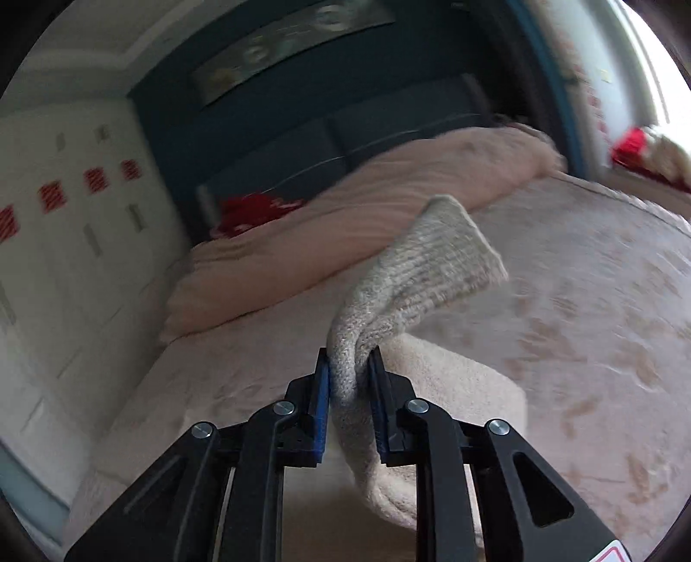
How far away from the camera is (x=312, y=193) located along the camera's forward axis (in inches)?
61.58

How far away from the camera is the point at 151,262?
58.49 inches

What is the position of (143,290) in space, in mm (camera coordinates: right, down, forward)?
(-1287, 2, 1372)

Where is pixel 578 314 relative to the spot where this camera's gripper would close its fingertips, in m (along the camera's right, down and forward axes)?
(0.333, -0.001, 0.155)

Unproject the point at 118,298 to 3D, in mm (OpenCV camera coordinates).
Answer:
(-1333, 53, 1178)

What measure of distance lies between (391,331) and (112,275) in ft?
5.737

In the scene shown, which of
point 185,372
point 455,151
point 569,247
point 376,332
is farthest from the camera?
point 455,151

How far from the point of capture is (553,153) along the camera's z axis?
2.607 feet

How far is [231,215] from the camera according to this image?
3.966 feet

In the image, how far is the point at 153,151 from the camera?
1556 mm

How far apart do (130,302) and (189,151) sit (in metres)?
1.144

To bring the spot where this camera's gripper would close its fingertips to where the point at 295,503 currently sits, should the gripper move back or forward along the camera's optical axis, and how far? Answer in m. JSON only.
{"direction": "forward", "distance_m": 0.109}

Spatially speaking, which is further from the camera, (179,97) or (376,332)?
(179,97)

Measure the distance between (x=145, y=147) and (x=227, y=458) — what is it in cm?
243.8

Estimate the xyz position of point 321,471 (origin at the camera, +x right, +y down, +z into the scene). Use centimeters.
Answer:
(-2.9, 21.6, 27.1)

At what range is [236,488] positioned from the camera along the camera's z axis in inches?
1.85

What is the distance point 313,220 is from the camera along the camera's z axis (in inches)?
33.28

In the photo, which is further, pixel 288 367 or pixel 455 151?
pixel 455 151

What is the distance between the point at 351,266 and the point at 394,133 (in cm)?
108.9

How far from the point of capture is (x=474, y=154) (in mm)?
840

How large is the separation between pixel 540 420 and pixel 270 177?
68.49 inches

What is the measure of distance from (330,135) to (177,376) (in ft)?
4.867

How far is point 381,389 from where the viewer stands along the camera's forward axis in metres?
0.093

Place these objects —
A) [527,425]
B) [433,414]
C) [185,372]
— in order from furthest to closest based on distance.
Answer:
[185,372]
[527,425]
[433,414]

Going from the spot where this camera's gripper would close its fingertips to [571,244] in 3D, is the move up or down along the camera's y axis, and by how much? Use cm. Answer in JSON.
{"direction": "up", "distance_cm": 12.9}

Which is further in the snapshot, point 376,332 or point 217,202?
point 217,202

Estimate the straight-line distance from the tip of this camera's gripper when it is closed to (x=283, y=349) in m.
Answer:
0.451
